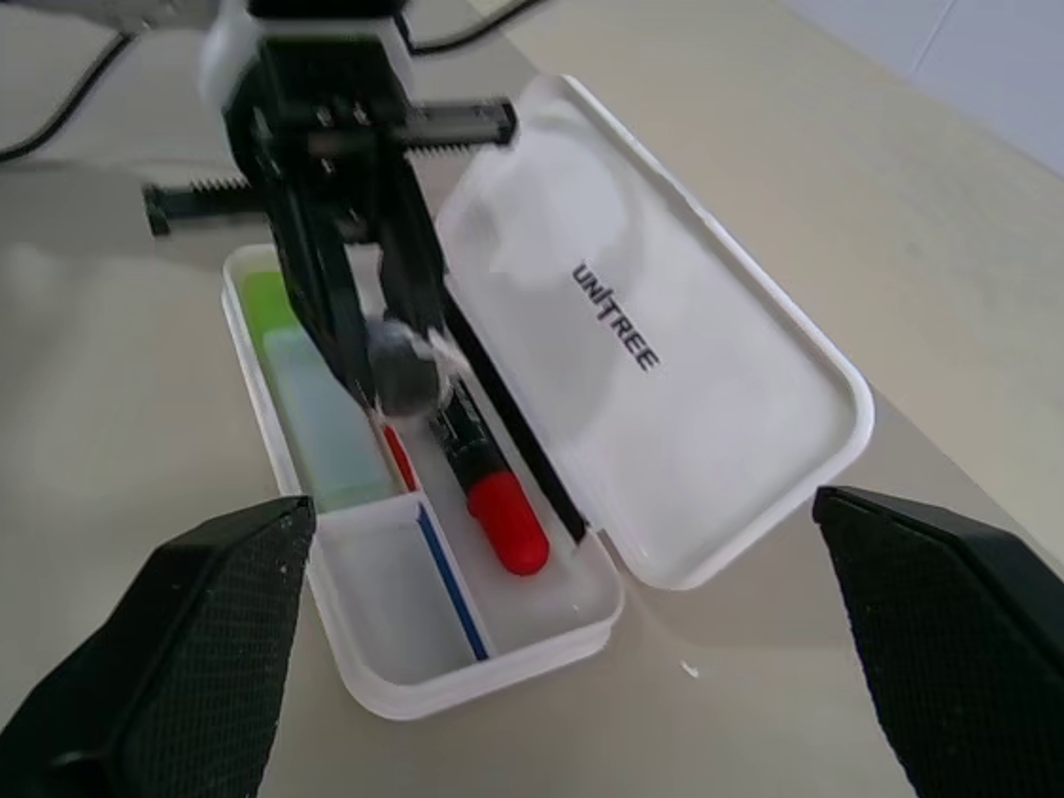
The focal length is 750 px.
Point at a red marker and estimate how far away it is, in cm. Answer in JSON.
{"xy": [496, 496], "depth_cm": 24.4}
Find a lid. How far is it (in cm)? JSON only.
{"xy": [690, 407], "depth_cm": 22.7}
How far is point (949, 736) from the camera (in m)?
0.07
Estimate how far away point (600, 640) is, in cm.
22.7
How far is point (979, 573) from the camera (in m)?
0.07
